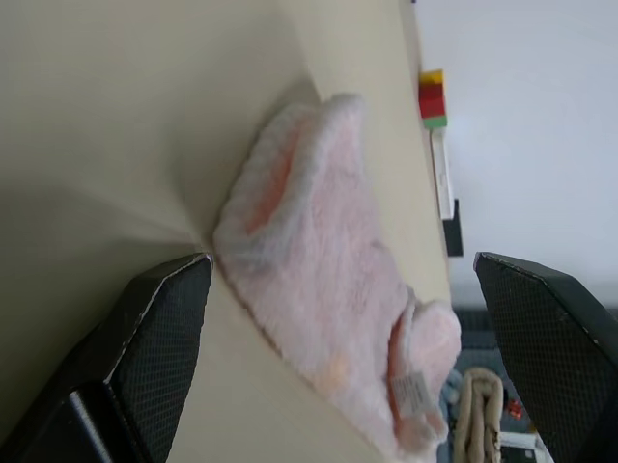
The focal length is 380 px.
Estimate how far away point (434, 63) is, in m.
0.73
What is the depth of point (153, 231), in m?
0.09
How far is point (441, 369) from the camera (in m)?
0.31
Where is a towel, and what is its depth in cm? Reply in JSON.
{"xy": [481, 400], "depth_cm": 49.9}
